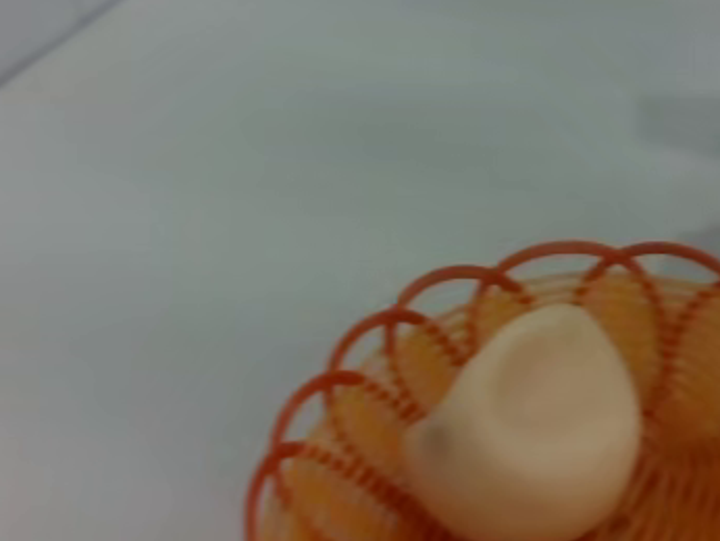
Operator: Straight-line distance, the surface at [369, 398] to the surface at [361, 65]? No need to be exact. Reply in plain English.
Robot: 0.26 m or so.
Operator: Straight-line distance, the surface at [523, 121] to the surface at [614, 146]? No need to be exact. Reply in plain English.
Robot: 0.04 m or so.
Operator: Straight-line distance, the surface at [7, 30] to the surface at [121, 86]? No need to be exact. Reply in plain English.
Robot: 0.05 m or so.
Operator: Work out how far the surface at [7, 30] is from the camera's viewpoint. No need to be exact. Reply in plain English.
Robot: Around 0.54 m.
Operator: From where the camera stands, is the surface at [361, 65] or the surface at [369, 398] closer? Reply in plain English.
Robot: Looks like the surface at [369, 398].
Operator: how far away is the surface at [614, 146] from the camera in this shot
No need to be exact. Reply in plain English.
Robot: Close to 0.48 m.
